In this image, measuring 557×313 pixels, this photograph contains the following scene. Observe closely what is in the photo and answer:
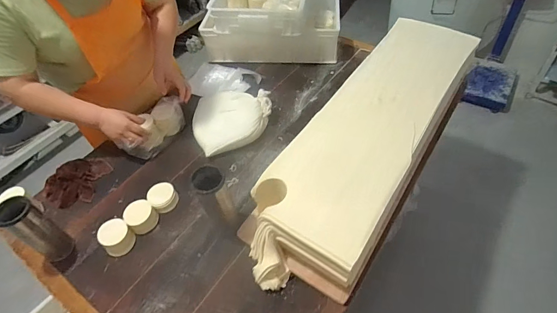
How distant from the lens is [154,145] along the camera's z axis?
1053 millimetres

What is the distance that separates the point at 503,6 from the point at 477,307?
1916 millimetres

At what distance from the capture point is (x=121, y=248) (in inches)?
34.11

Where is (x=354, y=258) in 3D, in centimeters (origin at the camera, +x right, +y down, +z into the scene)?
(14.6, 19.4, 65.6)

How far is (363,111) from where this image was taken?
0.926 m

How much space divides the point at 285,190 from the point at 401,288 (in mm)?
1236

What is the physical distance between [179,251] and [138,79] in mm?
616

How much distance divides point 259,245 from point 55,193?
64.8cm

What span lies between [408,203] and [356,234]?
73.3 centimetres

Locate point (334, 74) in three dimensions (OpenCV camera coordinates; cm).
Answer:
(21.4, -31.1, 126.6)

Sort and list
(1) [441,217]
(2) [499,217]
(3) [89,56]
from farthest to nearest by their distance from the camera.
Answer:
1. (1) [441,217]
2. (2) [499,217]
3. (3) [89,56]

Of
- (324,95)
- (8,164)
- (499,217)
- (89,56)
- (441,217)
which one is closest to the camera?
(89,56)

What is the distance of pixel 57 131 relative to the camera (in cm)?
219.3

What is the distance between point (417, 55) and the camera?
40.99 inches

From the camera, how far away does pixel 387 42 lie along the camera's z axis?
112.1cm

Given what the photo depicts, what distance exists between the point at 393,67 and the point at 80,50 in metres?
0.891

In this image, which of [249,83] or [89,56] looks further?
[249,83]

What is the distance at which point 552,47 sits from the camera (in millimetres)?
2113

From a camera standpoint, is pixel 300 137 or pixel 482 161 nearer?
pixel 300 137

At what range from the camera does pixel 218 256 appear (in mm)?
830

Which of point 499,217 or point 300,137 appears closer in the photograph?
point 300,137

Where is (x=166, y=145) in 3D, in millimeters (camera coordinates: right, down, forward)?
(-355, -35, 1082)

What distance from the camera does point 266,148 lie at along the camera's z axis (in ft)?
3.428
